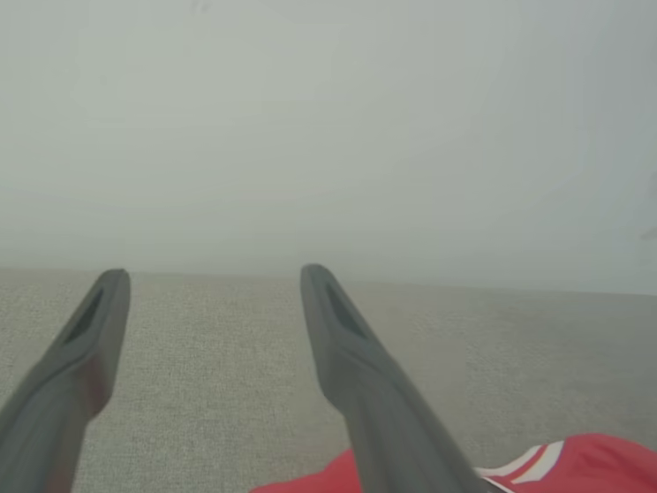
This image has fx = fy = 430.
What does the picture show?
Two grey gripper fingers reach over a speckled grey surface with red and white fabric at the bottom and a plain pale wall behind.

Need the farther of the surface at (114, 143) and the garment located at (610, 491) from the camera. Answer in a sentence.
The farther one is the surface at (114, 143).

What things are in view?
Two gripper fingers, red and white fabric, grey surface, pale wall

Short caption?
Gripper above red and white fabric

